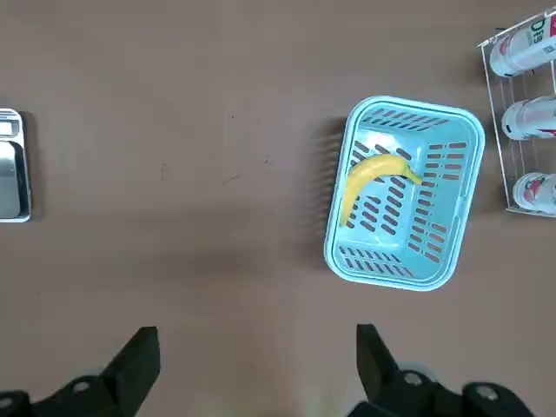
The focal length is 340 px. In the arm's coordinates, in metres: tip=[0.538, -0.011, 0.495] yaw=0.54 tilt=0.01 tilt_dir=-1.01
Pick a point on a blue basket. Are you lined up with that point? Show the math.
Blue basket: at (401, 274)
Where the gripper would land: (275, 206)
Gap right in the picture ≈ 0.206 m
Gap up in the picture ≈ -0.099 m
Picture right, in the arm's axes = (cos(yaw), sin(yaw)) = (cos(0.54), sin(0.54)) = (0.858, 0.514)
Picture up, in the arm's axes = (-sin(yaw), cos(yaw)) = (-0.514, 0.858)
Move = gap right × picture right + gap up × picture up = 0.206 × (0.858, 0.514) + (-0.099) × (-0.514, 0.858) = (0.228, 0.021) m
Target = tip + move = (0.538, -0.011) + (0.228, 0.021) = (0.766, 0.010) m
Length of the move = √(0.228² + 0.021²) = 0.229 m
Lined up (within 0.02 m)? 0.229 ≥ 0.02, so no
